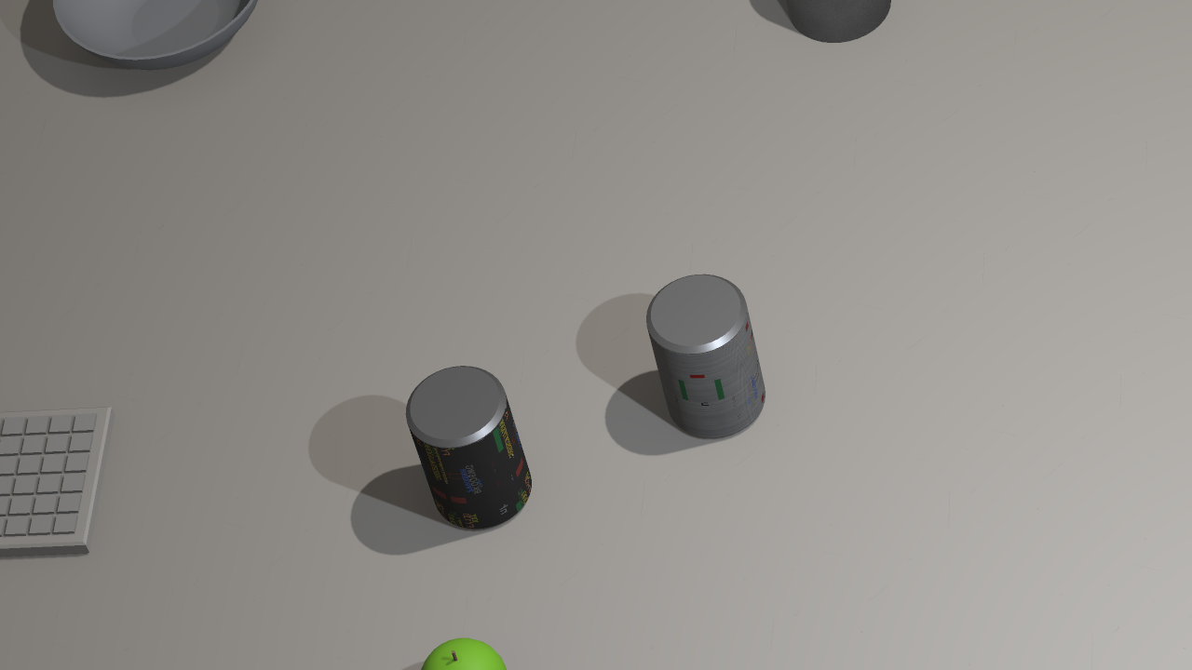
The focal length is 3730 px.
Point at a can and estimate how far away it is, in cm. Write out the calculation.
Position in the image: (468, 447)
Edges: (443, 370), (495, 525)
Size in pixels = sqrt((495 - 443)^2 + (525 - 370)^2) = 163 px
Physical size ≈ 12.5 cm
Distance = focal length * physical size / size in pixels = 3730 * 12.5 / 163 = 286.0 cm
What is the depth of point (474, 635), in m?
2.694
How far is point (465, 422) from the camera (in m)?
2.676
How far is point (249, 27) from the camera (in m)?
3.119
